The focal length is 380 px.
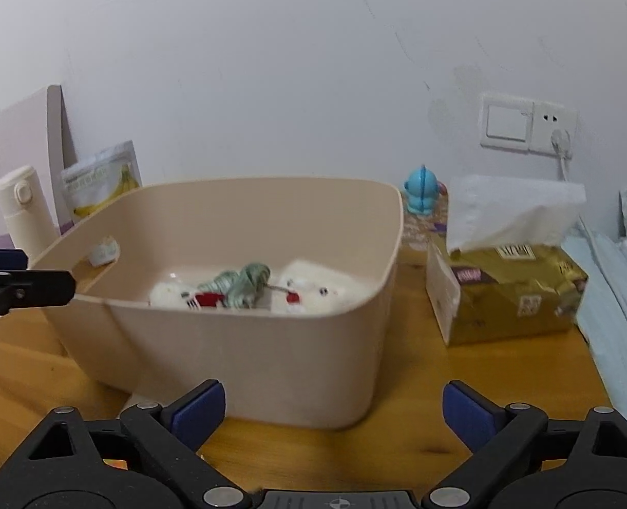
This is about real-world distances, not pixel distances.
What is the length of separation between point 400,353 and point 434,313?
6.2 centimetres

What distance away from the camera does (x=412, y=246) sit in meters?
0.467

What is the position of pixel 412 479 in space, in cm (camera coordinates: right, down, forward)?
(6.3, 14.4, 21.0)

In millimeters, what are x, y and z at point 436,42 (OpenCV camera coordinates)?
(179, -329, 501)

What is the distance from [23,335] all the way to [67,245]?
18.6cm

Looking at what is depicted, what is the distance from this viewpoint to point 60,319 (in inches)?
9.48

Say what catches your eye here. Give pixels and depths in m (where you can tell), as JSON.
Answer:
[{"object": "gold tissue box", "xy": [507, 280], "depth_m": 0.280}, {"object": "banana-chip pouch", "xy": [104, 180], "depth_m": 0.478}, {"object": "red bow", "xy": [209, 300]}, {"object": "beige plastic bin", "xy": [250, 347], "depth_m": 0.199}, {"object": "cream bottle", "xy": [24, 213], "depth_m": 0.375}]

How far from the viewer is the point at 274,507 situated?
5.1 centimetres

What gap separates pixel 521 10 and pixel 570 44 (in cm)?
9.8

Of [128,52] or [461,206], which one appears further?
[128,52]

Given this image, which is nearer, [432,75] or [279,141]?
[432,75]

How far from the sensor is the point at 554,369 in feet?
0.890

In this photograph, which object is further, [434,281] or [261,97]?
[261,97]

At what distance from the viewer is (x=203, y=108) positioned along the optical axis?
613 millimetres

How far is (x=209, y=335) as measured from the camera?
0.653 feet

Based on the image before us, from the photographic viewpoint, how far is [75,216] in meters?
0.467

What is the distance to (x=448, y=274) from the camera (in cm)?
30.8

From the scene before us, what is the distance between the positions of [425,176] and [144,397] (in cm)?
44.3
